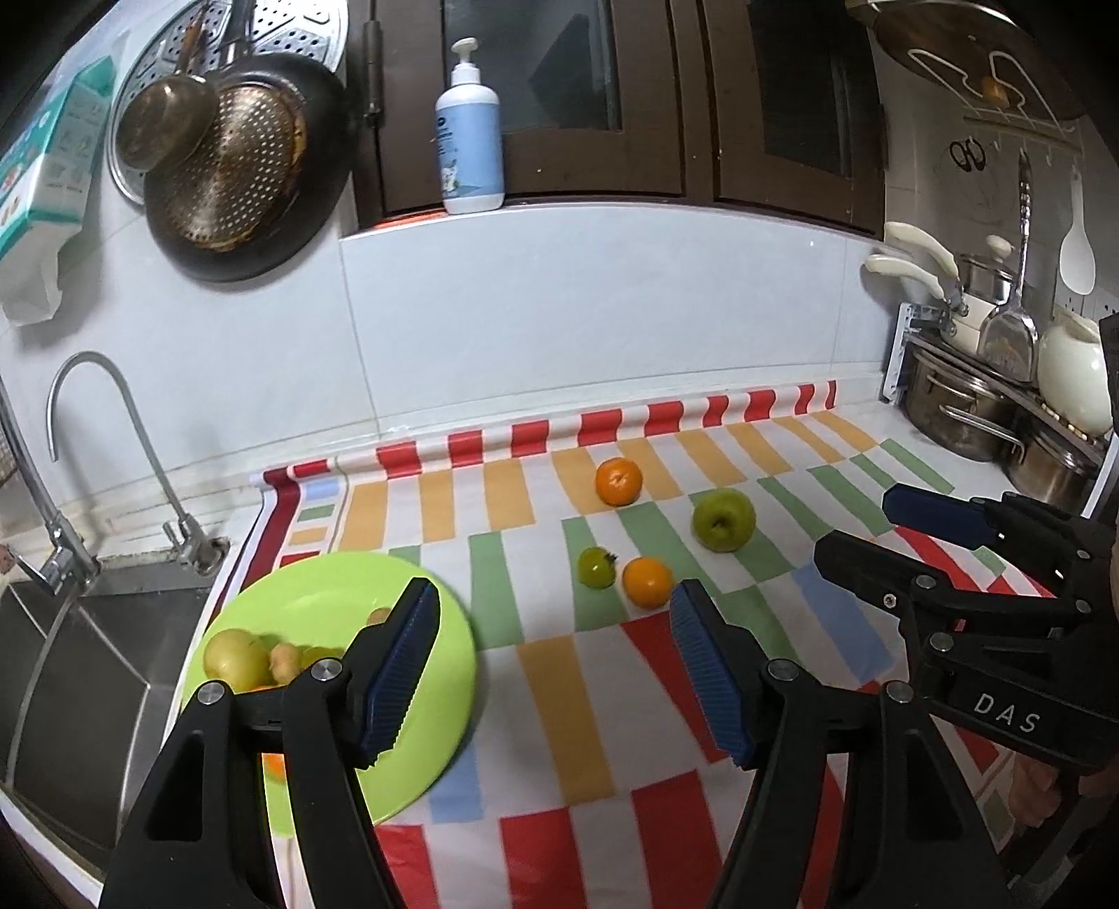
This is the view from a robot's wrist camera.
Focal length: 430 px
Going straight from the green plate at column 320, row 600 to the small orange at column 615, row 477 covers 257 mm.
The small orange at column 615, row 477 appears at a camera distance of 357 mm.
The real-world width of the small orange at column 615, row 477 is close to 40 mm.
